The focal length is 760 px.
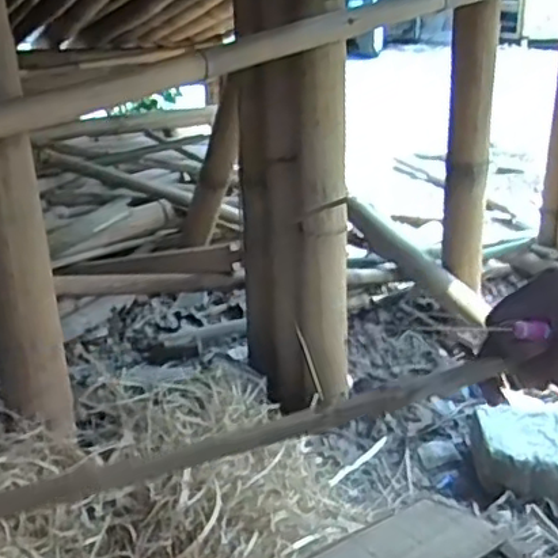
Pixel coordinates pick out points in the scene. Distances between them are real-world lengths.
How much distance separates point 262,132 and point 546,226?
116.3cm

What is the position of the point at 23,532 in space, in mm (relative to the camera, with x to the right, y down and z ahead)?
(-342, 341, 1050)

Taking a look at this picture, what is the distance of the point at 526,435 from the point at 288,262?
0.539m

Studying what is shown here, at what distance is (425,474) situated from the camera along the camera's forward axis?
1387mm

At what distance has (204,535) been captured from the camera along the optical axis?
3.393 ft

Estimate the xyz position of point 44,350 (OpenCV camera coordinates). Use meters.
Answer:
(-0.361, 0.110, 1.192)

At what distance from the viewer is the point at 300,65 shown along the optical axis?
1.266 metres

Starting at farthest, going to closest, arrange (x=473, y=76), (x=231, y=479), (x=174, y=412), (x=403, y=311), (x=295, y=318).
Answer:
(x=403, y=311) > (x=473, y=76) > (x=295, y=318) > (x=174, y=412) > (x=231, y=479)

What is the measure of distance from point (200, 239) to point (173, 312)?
0.698 ft

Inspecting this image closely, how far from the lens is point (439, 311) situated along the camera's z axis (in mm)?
1844

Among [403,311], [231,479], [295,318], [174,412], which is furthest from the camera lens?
[403,311]

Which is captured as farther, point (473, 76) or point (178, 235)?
point (178, 235)

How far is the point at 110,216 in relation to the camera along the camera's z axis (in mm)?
1782

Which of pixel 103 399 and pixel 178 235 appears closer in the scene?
pixel 103 399

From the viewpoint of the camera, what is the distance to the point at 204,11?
2.765 meters

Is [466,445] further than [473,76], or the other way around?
[473,76]

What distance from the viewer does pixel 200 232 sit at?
6.620ft

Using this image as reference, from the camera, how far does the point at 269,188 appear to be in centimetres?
145.1

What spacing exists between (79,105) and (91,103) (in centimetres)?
3.6

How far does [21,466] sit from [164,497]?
0.207 metres

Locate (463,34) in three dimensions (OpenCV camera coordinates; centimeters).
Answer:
(40.7, -54.0, 163.1)

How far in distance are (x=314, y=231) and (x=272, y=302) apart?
0.224 metres

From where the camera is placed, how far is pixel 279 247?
4.819 feet
